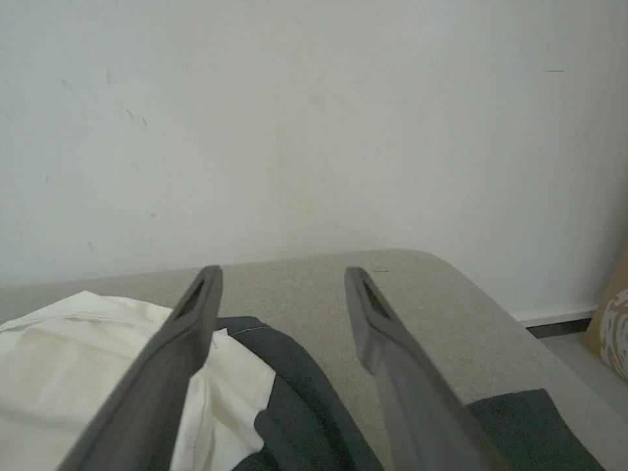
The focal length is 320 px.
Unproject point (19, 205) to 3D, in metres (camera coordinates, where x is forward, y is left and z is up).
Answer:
(0.478, 0.483, 0.050)

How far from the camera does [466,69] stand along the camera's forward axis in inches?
19.65

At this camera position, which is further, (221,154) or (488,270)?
(488,270)

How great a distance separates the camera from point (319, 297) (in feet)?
1.201

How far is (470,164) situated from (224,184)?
41.8cm

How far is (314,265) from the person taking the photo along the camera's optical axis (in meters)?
0.446

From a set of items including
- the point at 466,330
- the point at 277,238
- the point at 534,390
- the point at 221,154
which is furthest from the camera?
the point at 277,238

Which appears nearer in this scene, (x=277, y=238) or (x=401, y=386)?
(x=401, y=386)

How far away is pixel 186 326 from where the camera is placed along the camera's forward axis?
80mm

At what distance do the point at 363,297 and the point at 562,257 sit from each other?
0.775 metres

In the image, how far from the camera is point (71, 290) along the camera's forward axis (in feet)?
1.291

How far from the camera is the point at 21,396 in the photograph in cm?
20.4

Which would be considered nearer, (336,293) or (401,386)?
(401,386)

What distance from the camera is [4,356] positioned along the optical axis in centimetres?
21.9

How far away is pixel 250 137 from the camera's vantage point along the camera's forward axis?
0.494 meters

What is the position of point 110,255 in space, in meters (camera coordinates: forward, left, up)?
(0.543, 0.362, -0.036)

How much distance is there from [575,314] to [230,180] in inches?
31.54

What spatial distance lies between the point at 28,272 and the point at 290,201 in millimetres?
491

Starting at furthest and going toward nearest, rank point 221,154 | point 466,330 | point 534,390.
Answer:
point 221,154 → point 466,330 → point 534,390

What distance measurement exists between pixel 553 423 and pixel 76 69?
2.093 ft

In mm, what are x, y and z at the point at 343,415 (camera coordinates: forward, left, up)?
(211, -18, -116)

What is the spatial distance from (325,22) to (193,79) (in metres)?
0.199

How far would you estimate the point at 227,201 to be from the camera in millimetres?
535
